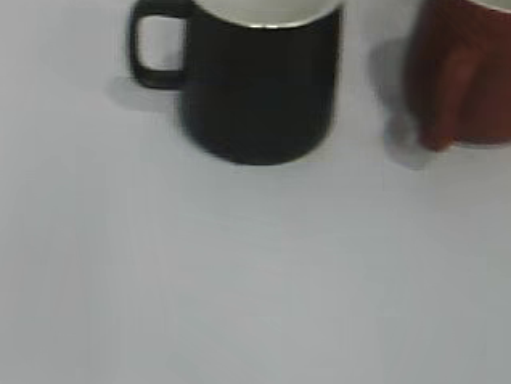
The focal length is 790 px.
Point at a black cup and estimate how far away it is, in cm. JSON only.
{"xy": [256, 50], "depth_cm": 38.6}
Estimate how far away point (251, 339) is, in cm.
35.3
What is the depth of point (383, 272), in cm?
38.0
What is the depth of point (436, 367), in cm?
34.3
